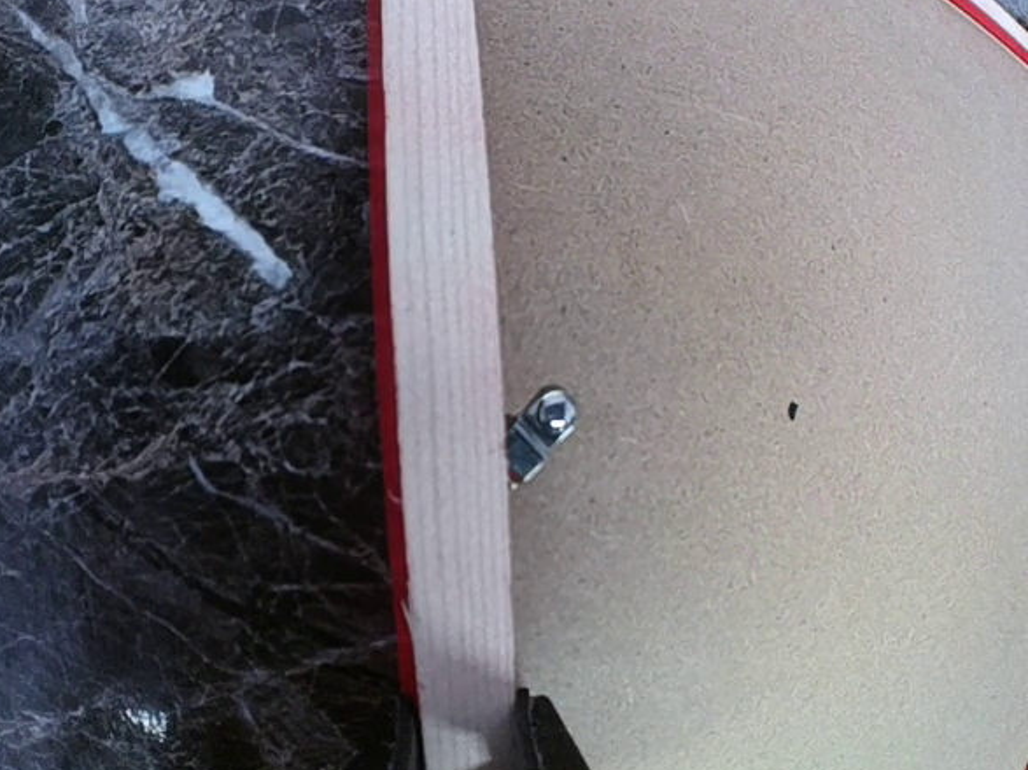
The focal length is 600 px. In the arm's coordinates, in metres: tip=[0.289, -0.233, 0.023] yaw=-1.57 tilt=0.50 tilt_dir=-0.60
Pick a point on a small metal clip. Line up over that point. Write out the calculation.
Small metal clip: pixel (543, 427)
Where the gripper would land: (451, 700)
Error right in the image ≈ 0.014 m
Error up in the image ≈ 0.050 m
Image right, in the arm's axes = (cos(yaw), sin(yaw)) = (cos(-1.57), sin(-1.57)) = (0.001, -1.000)
Image up, in the arm's axes = (-sin(yaw), cos(yaw)) = (1.000, 0.001)
Move = error right × image right + error up × image up = 0.014 × (0.001, -1.000) + 0.050 × (1.000, 0.001) = (0.050, -0.014) m
Goal = tip + move = (0.289, -0.233) + (0.050, -0.014) = (0.339, -0.247) m
Length of the move = √(0.050² + (-0.014)²) = 0.052 m
Already lined up (within 0.02 m)? 0.052 ≥ 0.02, so no
